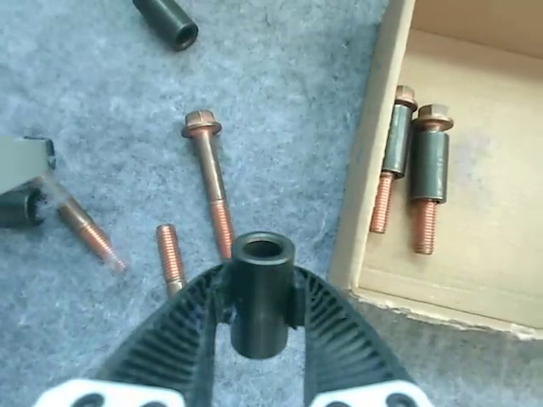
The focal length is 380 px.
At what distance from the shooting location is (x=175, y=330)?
0.302 feet

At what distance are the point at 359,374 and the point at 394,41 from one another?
0.454 feet

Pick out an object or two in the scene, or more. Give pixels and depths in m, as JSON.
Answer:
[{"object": "cardboard box", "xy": [373, 161], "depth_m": 0.152}, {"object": "black sleeve", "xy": [262, 292], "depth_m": 0.110}]

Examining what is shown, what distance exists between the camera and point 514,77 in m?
0.22

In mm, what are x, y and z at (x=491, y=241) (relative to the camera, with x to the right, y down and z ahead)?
(110, 20, 201)

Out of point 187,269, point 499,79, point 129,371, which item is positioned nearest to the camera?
point 129,371

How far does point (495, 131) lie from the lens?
0.691 feet

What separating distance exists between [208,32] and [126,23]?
45 millimetres

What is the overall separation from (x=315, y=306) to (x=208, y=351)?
3.1cm

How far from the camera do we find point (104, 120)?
0.666 ft

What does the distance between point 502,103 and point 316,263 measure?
0.14 meters

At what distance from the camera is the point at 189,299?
10.3 cm

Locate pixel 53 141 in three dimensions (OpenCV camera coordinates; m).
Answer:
(-0.119, -0.033, 0.200)

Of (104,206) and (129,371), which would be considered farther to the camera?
(104,206)

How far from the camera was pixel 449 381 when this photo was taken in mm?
190

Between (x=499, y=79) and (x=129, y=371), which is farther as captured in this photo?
(x=499, y=79)

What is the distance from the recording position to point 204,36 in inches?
8.40

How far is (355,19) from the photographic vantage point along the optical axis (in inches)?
8.66
